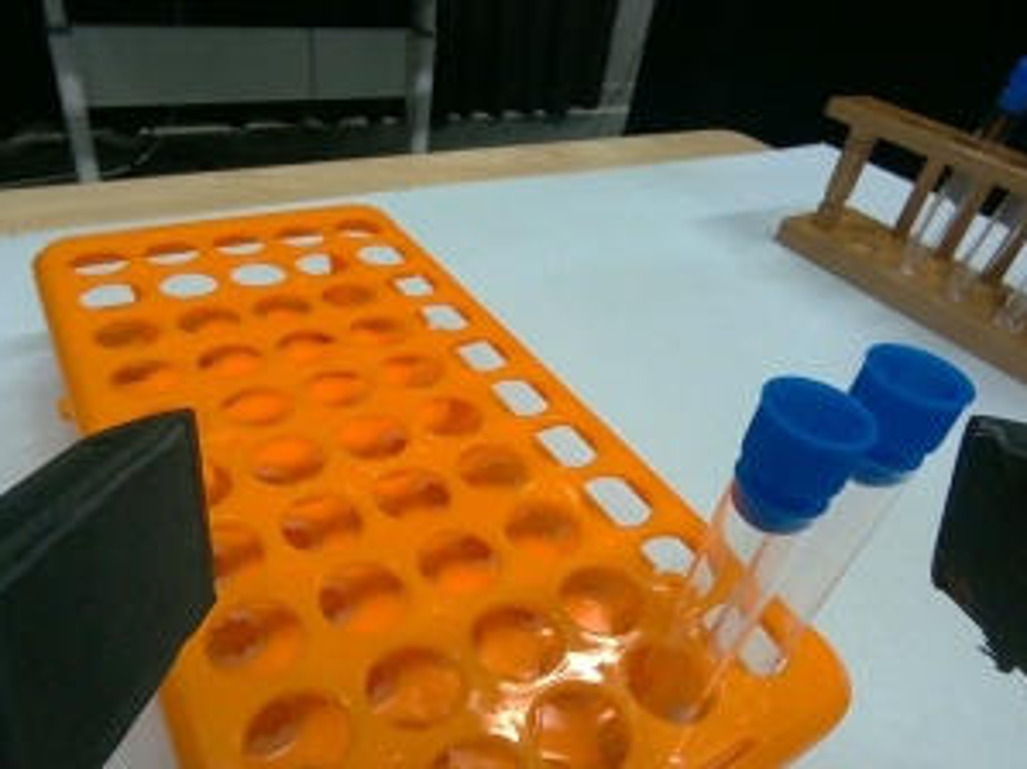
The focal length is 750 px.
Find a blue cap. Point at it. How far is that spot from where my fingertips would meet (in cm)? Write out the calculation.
Where the fingertips would meet: pixel (565, 463), depth ≈ 11.4 cm
Blue cap: pixel (812, 430), depth ≈ 10.6 cm
Ahead = object depth − fingertip depth = 10.6 − 11.4 = -0.8 cm
Right of the fingertips ≈ 3.5 cm
Down from the fingertips ≈ -0.5 cm
Straight-line distance = √(ahead² + right² + down²) = √((-0.8)² + 3.5² + (-0.5)²) = 3.6 cm
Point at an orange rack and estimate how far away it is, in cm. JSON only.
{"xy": [444, 520], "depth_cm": 17.2}
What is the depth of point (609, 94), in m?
2.713
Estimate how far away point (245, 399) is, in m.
0.200
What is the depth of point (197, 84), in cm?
157.2
